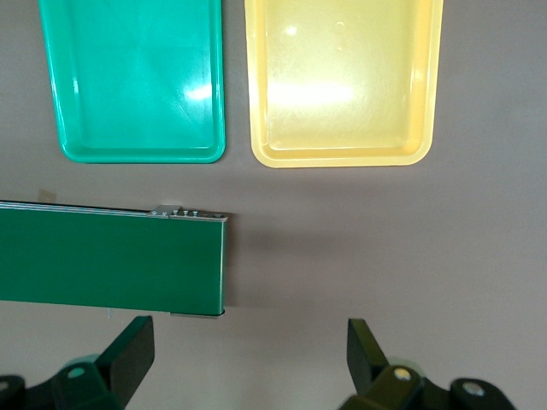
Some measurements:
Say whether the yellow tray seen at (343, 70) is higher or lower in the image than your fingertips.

higher

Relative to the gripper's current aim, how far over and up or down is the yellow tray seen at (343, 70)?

right by 4.5 in and up by 8.7 in

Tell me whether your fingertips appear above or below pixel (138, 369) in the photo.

above

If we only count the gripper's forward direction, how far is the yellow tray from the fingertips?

around 13.7 in

